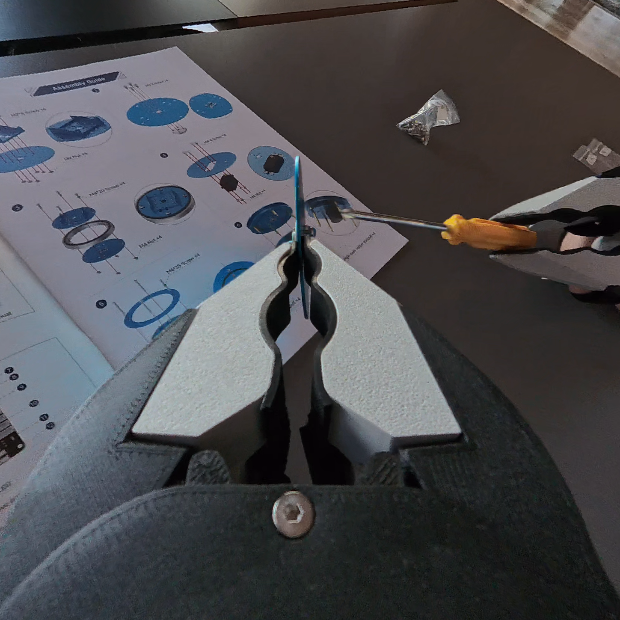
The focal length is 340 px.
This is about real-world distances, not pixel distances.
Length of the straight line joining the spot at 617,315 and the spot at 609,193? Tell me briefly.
roughly 147 mm
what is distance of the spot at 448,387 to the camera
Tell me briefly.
It's about 76 mm away.
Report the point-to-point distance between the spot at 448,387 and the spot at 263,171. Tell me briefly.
About 235 mm, straight-line.
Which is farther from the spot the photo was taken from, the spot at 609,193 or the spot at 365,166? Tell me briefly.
Probably the spot at 365,166.
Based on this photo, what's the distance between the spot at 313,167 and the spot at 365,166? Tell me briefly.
I get 53 mm.
